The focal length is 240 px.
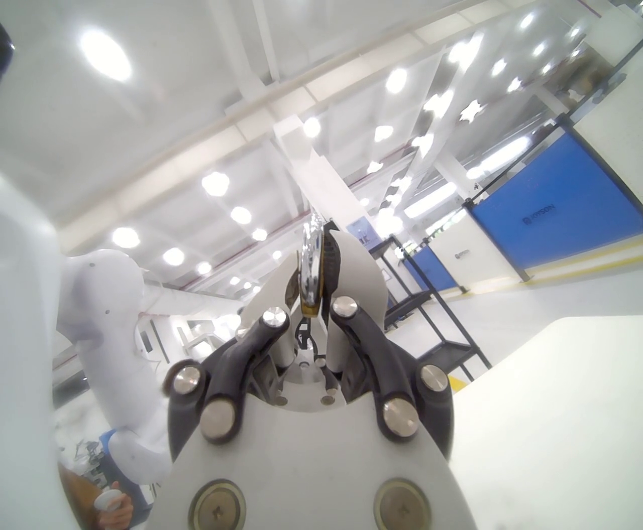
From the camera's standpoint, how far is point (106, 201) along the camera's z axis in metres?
2.775

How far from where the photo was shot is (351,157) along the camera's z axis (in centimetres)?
429.0

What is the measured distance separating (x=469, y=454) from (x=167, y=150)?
139.49 inches

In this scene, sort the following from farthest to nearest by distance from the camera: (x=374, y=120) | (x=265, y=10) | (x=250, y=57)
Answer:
(x=374, y=120) → (x=250, y=57) → (x=265, y=10)

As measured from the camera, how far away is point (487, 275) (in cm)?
335.5

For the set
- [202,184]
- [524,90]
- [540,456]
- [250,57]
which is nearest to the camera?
[540,456]

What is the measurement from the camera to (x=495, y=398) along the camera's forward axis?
431mm

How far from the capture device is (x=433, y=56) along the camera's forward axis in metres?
3.318

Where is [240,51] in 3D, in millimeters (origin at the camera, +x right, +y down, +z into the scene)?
(-781, -2124, 2413)

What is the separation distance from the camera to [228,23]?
213.5cm

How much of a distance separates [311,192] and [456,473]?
3.121 m

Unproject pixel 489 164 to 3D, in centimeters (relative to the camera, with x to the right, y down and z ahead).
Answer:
(367.6, -194.5, 494.3)

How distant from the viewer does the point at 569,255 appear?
2.167 m

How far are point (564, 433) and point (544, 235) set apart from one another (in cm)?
286.9

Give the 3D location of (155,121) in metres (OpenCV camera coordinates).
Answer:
(-1.753, -1.484, 2.571)

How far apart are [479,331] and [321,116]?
3269 millimetres

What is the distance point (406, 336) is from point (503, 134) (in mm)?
5285

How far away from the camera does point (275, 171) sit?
378.8cm

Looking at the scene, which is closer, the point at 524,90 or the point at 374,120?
the point at 374,120

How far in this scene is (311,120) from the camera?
3.239 meters

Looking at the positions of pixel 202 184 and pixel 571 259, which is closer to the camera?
pixel 571 259

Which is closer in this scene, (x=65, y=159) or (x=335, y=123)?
(x=65, y=159)

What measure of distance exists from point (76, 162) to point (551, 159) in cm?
456.2
